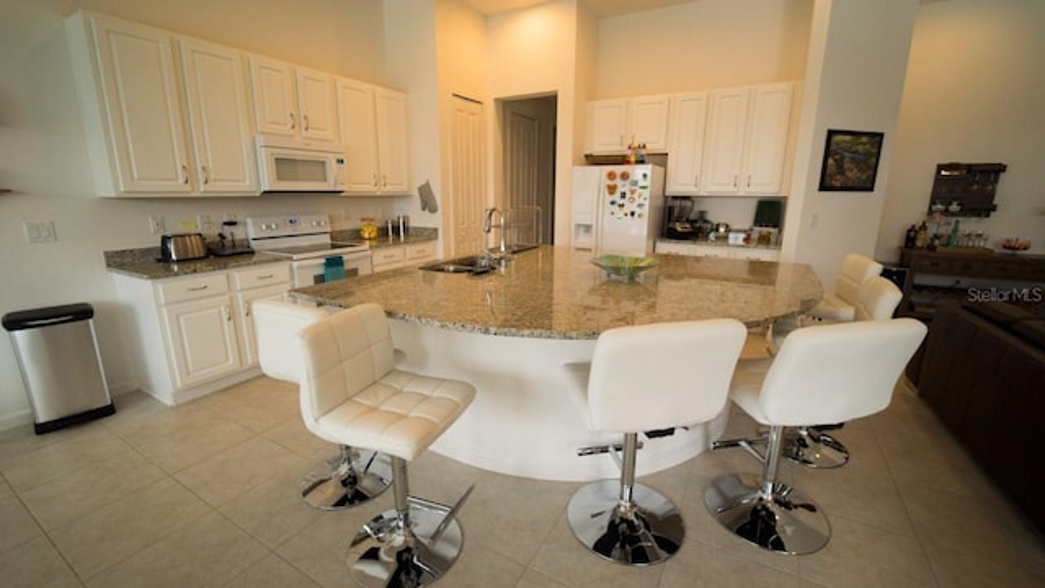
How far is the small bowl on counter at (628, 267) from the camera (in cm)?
232.6
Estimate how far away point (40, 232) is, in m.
2.669
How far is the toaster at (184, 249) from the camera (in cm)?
305.3
